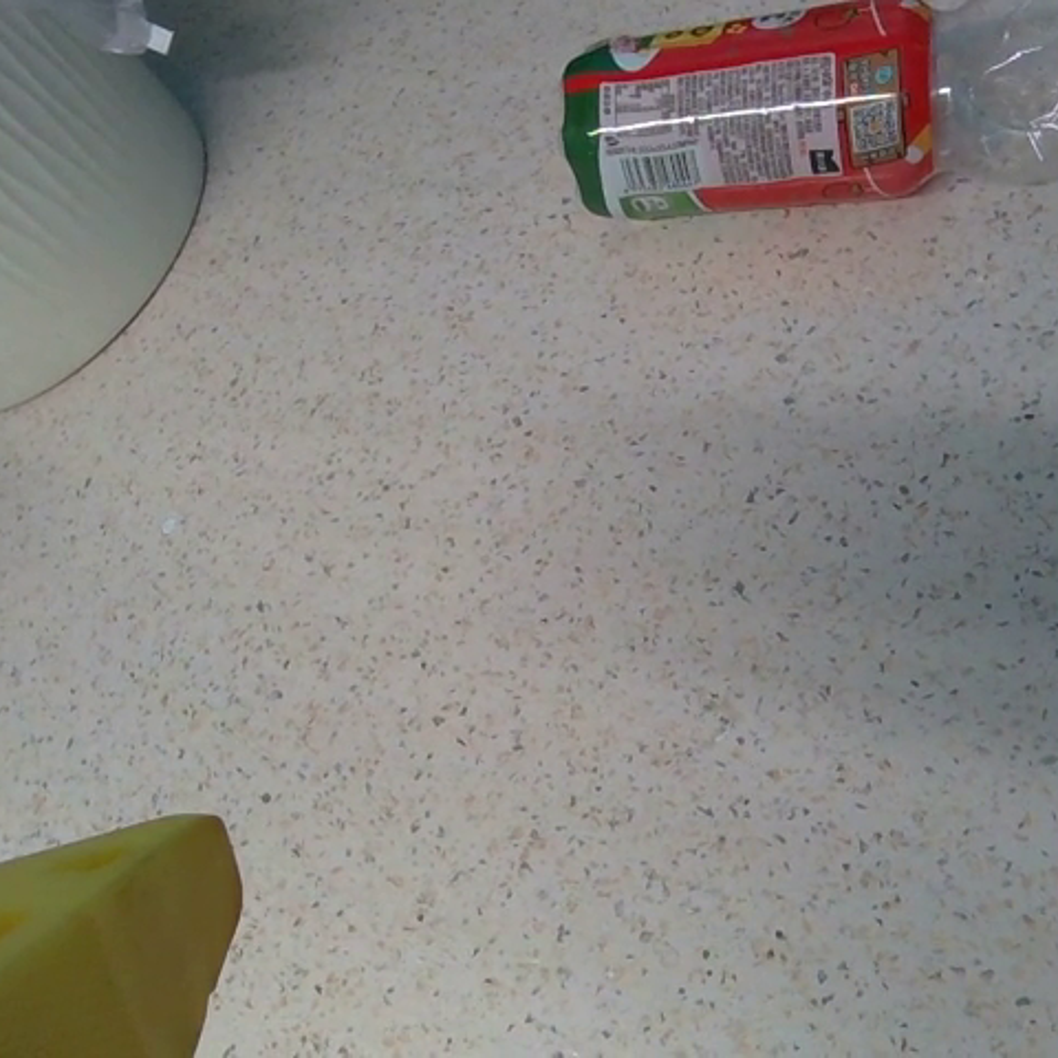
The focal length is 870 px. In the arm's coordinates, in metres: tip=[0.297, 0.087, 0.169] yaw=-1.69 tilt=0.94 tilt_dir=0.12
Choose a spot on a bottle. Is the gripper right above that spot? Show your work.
Bottle: at (840, 100)
Spot straight below the gripper: (833, 906)
Error right in the image: about 0.032 m
Error up in the image: about 0.227 m
Image right, in the arm's axes = (cos(yaw), sin(yaw)) = (cos(-1.69), sin(-1.69)) = (-0.119, -0.993)
Image up, in the arm's axes = (-sin(yaw), cos(yaw)) = (0.993, -0.119)
Move = error right * image right + error up * image up = 0.032 * (-0.119, -0.993) + 0.227 * (0.993, -0.119) = (0.222, -0.059) m
Goal = tip + move = (0.297, 0.087) + (0.222, -0.059) = (0.519, 0.028) m
Distance to move = sqrt(0.222^2 + (-0.059)^2) = 0.230 m
Lined up (within 0.02 m)? 0.230 >= 0.02, so no
